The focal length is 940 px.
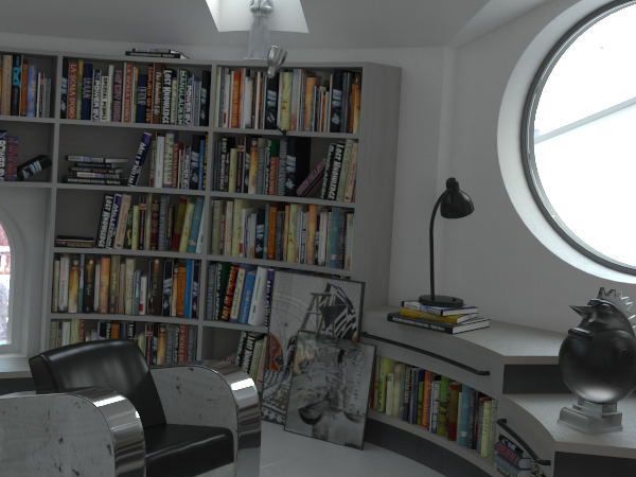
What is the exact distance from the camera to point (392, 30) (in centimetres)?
523

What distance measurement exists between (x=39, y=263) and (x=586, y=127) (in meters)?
21.0

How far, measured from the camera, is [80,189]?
18.9ft

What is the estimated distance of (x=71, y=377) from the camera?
3687 millimetres

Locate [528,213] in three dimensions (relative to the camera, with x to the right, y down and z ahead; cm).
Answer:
(113, -14, 518)

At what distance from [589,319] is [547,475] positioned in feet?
2.06

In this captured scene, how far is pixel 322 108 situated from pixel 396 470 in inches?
77.8

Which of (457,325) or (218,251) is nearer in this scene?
(457,325)

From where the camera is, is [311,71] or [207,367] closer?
[207,367]

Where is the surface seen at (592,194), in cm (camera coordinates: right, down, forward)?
(699, -115, 2466)

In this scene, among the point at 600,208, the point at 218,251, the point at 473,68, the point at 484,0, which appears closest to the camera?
the point at 484,0

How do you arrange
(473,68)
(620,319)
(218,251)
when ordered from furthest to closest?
1. (218,251)
2. (473,68)
3. (620,319)

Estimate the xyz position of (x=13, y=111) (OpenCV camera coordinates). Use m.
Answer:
(-1.76, -0.73, 5.27)

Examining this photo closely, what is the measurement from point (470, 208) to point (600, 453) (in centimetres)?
161

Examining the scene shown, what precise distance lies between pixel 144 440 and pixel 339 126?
246 centimetres

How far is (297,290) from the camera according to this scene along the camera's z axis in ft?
17.6

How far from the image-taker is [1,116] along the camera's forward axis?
5.22 m

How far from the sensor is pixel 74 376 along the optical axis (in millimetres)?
3703

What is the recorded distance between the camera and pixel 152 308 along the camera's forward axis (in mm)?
5646

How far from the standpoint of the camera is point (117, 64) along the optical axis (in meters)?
5.72

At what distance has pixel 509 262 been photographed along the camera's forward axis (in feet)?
16.9

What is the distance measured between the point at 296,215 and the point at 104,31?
5.44 ft

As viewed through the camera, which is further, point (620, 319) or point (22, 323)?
point (22, 323)
